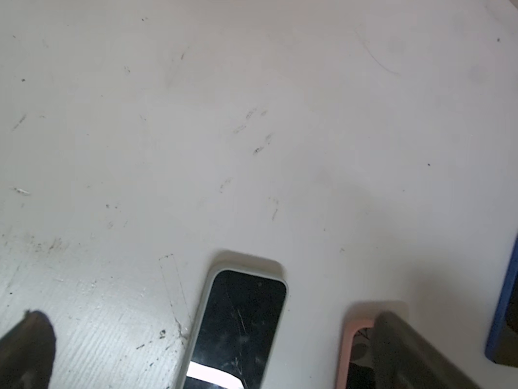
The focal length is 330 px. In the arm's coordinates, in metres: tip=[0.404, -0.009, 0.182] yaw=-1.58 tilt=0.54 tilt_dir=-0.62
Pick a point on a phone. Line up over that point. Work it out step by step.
Phone: pixel (235, 325)
Spot straight below the gripper: (138, 208)
Error right in the image ≈ 0.079 m
Error up in the image ≈ -0.095 m
Image right, in the arm's axes = (cos(yaw), sin(yaw)) = (cos(-1.58), sin(-1.58)) = (-0.009, -1.000)
Image up, in the arm's axes = (-sin(yaw), cos(yaw)) = (1.000, -0.009)
Move = error right × image right + error up × image up = 0.079 × (-0.009, -1.000) + (-0.095) × (1.000, -0.009) = (-0.096, -0.078) m
Target = tip + move = (0.404, -0.009) + (-0.096, -0.078) = (0.308, -0.087) m
Distance to move = √((-0.096)² + (-0.078)²) = 0.124 m
Lined up before moving (within 0.02 m)? 0.124 ≥ 0.02, so no
